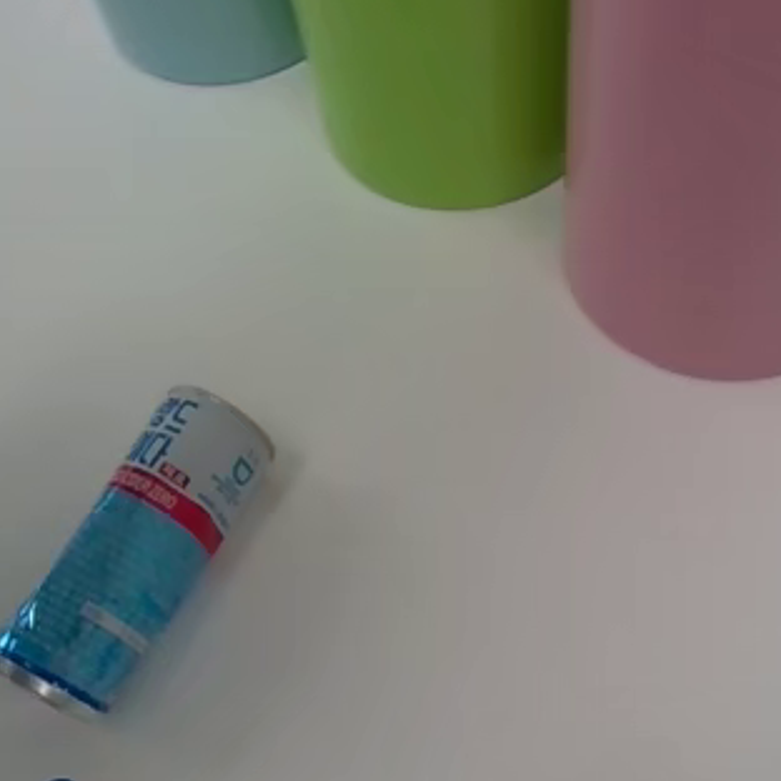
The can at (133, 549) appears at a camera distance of 37.0 cm.
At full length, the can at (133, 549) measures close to 13.1 cm.
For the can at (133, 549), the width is 5.1 cm.
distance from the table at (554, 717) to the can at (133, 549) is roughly 17.1 cm
